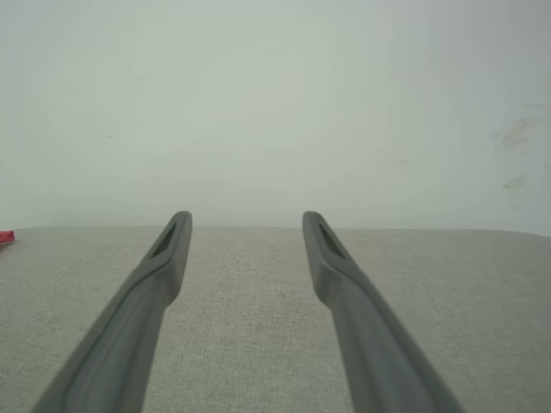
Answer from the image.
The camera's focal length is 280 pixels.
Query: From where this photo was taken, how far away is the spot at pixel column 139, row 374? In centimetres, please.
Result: About 6.2 cm
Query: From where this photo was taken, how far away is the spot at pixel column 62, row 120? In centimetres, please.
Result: About 62.7 cm
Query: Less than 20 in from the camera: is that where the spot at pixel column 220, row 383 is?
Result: Yes
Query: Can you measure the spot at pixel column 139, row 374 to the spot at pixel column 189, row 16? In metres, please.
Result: About 0.631 m
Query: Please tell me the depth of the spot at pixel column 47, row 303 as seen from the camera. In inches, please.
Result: About 12.3 in
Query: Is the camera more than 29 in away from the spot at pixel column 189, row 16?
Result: No
